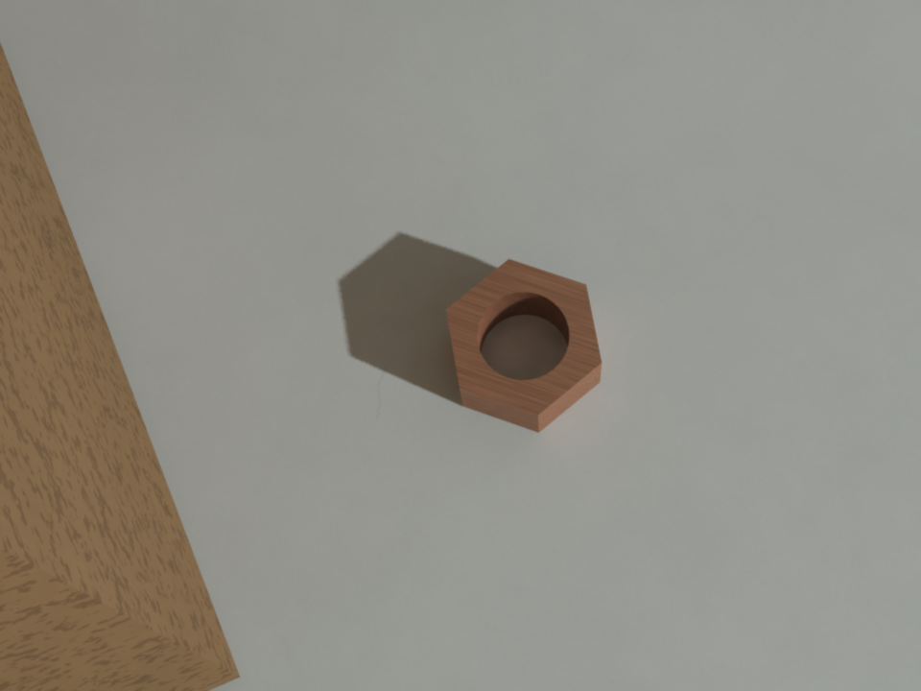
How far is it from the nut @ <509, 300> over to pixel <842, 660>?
around 108 millimetres
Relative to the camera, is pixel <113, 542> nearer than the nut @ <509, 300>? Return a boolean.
true
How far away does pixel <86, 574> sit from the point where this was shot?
around 261 millimetres
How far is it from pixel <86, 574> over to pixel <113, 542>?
around 33 millimetres
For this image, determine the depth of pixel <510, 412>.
around 382 millimetres
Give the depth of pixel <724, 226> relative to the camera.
around 403 millimetres
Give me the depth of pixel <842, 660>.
around 373 millimetres
